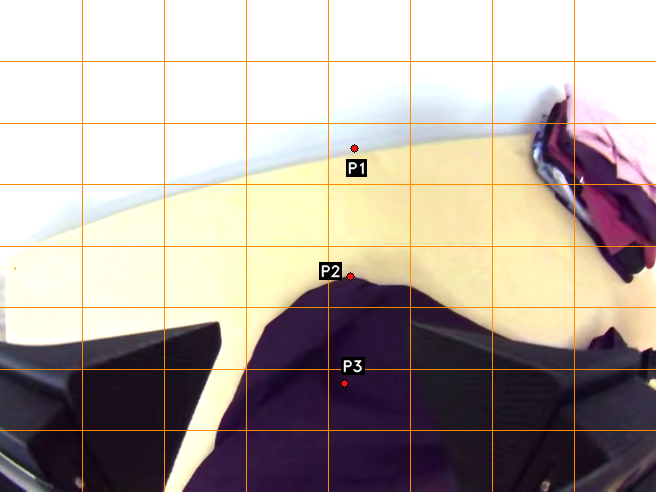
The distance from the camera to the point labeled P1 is 0.502 meters.
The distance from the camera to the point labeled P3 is 0.304 meters.
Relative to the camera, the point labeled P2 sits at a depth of 0.357 meters.
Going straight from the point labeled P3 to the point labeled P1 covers 0.362 meters.
